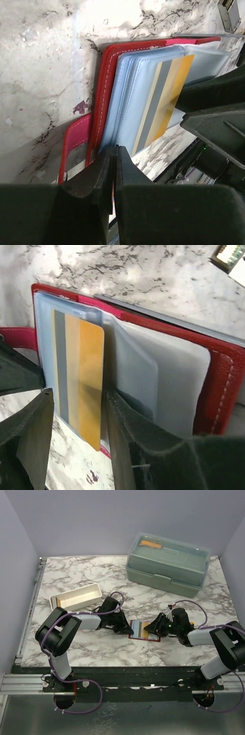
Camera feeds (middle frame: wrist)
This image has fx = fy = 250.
Determine the left-right offset of the credit card located at (83, 355) from the fingertips. (Unit: cm) Tell me briefly. 0.3 centimeters right.
